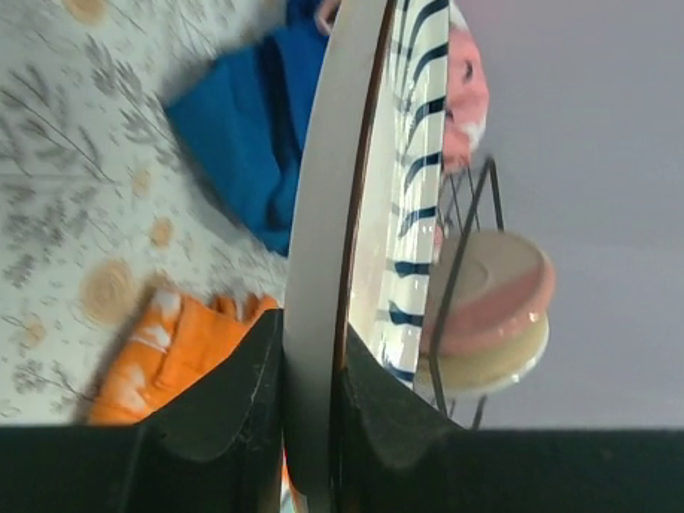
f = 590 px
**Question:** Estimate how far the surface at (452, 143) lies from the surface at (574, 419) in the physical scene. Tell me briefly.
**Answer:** Straight line: 594 millimetres.

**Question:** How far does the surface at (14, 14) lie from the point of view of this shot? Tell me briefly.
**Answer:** Approximately 256 millimetres.

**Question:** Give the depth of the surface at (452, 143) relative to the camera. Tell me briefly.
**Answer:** About 529 millimetres.

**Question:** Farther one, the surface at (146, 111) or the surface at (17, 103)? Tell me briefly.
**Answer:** Looks like the surface at (146, 111).

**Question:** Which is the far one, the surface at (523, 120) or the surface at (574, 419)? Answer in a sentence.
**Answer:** The surface at (574, 419), it's more distant.

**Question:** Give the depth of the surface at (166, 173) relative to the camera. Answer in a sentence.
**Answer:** I'd say 364 millimetres.

